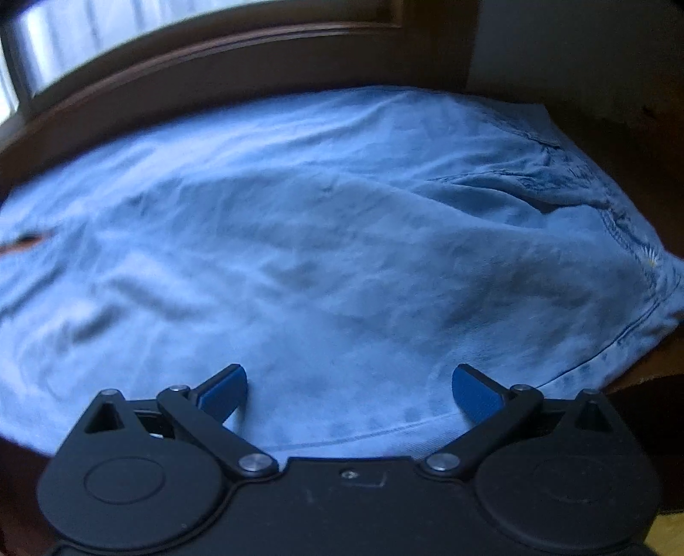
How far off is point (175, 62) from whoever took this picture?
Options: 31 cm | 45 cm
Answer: 31 cm
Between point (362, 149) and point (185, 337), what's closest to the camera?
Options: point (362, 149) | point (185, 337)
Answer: point (185, 337)
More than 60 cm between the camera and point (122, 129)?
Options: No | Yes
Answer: No
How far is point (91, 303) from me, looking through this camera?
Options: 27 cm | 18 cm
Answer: 18 cm
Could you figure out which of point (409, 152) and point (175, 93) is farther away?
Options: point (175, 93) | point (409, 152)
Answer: point (175, 93)
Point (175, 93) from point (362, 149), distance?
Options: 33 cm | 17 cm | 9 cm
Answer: 33 cm
